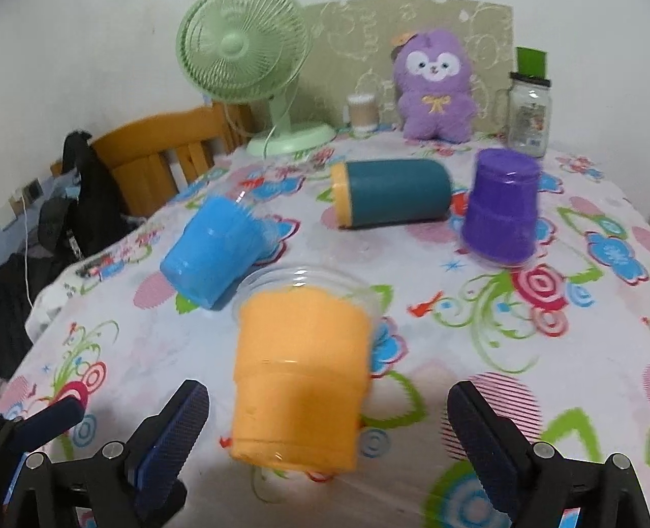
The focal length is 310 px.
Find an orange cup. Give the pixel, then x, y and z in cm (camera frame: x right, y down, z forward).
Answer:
(300,377), at (-1.0, 4.3, 11.4)

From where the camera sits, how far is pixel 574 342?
0.154 meters

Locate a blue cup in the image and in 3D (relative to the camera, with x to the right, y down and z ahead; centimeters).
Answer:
(213, 260), at (-7.9, -0.4, 21.4)

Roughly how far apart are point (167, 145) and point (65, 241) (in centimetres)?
41.0

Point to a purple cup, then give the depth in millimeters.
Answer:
[503,209], 196 millimeters

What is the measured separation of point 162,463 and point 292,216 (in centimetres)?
28.3

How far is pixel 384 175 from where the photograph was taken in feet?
0.861

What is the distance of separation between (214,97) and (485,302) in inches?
19.54

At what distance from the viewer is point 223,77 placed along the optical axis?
41.2 cm

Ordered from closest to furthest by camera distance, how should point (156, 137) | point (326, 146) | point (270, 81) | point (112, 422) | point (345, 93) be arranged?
point (112, 422) → point (270, 81) → point (326, 146) → point (345, 93) → point (156, 137)

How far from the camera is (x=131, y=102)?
2.252 feet

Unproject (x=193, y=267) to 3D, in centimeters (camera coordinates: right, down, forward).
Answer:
(-9.2, 0.1, 20.6)

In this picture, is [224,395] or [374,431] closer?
[374,431]

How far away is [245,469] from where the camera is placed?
0.430ft

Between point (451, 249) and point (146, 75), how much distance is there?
857mm

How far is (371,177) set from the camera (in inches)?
10.31

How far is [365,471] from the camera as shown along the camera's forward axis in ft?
0.407

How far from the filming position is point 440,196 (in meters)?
0.262

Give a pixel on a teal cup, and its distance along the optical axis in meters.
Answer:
(391, 199), 0.263 meters

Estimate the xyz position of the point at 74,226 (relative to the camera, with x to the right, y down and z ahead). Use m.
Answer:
(-0.718, -0.130, 0.685)

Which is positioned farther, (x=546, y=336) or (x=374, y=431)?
(x=546, y=336)
